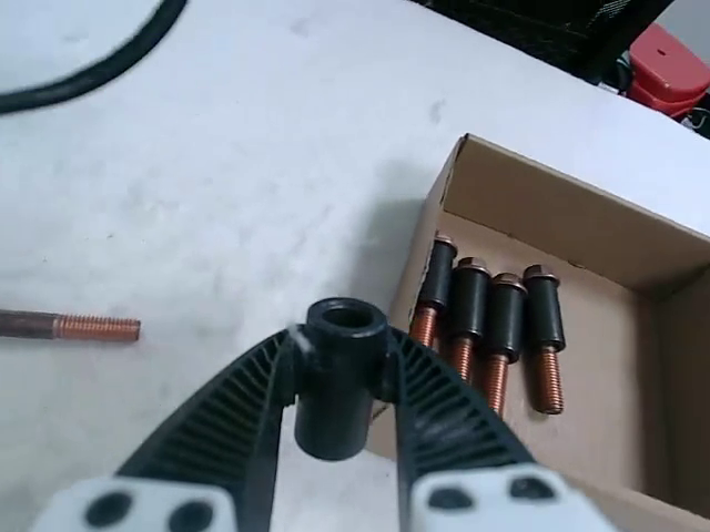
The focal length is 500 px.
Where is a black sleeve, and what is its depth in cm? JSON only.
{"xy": [335, 402], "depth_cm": 12.6}
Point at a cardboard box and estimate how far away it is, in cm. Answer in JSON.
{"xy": [555, 204], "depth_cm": 25.7}
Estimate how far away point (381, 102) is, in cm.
32.2
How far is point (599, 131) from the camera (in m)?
0.37
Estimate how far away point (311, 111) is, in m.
0.30
